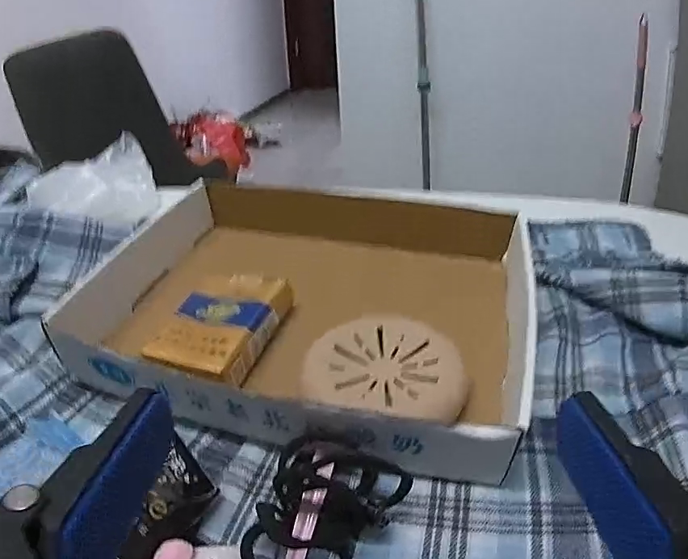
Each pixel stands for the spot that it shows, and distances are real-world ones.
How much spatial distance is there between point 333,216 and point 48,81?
84.7 cm

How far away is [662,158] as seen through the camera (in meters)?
1.159

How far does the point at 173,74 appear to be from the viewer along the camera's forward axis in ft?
8.257

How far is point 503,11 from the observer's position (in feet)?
3.615

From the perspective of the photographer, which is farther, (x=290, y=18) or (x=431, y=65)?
(x=290, y=18)

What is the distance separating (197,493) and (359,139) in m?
1.325

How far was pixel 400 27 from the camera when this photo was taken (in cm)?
120.2

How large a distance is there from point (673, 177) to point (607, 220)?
986 mm

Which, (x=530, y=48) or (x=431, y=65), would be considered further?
(x=431, y=65)

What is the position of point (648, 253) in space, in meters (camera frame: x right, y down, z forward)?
(0.238, -0.018, 0.337)

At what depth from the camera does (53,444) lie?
0.612 ft

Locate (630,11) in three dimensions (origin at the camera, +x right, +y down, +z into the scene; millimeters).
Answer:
(741, -687, 992)

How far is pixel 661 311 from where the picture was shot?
252 millimetres

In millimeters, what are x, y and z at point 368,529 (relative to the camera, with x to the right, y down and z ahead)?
(9, 100, 181)

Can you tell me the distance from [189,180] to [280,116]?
2557 mm

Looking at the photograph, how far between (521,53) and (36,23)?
70.94 inches

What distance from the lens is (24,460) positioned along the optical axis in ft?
0.577

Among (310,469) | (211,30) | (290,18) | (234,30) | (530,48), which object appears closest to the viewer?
(310,469)

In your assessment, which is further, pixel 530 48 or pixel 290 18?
pixel 290 18

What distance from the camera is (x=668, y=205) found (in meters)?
1.117

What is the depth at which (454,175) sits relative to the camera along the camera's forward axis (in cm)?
138.2

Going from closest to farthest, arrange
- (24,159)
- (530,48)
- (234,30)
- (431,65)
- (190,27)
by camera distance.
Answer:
(24,159) → (530,48) → (431,65) → (190,27) → (234,30)

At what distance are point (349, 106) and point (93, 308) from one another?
3.989ft
